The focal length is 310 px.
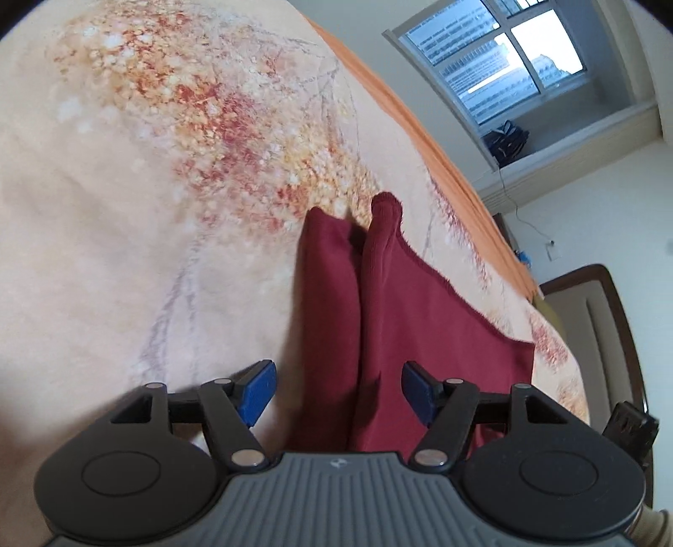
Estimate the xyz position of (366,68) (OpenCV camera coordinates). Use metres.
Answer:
(0.091, -0.772, 0.877)

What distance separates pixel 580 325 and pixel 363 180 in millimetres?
1952

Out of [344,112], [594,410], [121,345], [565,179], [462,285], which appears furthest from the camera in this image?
[565,179]

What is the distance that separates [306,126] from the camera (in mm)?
205

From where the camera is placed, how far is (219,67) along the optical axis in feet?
0.487

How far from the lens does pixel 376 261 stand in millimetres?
187

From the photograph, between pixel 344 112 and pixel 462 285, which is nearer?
pixel 344 112

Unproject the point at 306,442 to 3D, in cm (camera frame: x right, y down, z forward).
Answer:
(-1.6, 7.5, 14.4)

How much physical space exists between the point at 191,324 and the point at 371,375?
3.70 inches

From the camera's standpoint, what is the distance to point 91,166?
9.4cm

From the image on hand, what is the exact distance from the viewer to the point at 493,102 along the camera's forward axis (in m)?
2.347

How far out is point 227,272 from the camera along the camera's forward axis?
143 millimetres

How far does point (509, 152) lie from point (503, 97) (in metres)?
0.572

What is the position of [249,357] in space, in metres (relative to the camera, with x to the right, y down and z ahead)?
(-0.042, 0.031, 0.141)

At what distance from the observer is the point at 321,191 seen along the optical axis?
20.3 cm

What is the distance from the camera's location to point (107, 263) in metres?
0.100

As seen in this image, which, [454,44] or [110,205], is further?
[454,44]

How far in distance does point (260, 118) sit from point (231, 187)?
60 mm

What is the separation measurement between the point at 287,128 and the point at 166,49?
10.0cm

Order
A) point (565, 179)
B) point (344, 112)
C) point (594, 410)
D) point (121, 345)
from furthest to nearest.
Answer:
point (565, 179), point (594, 410), point (344, 112), point (121, 345)

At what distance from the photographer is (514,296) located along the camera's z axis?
0.658 metres

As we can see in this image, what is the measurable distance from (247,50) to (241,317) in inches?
7.43
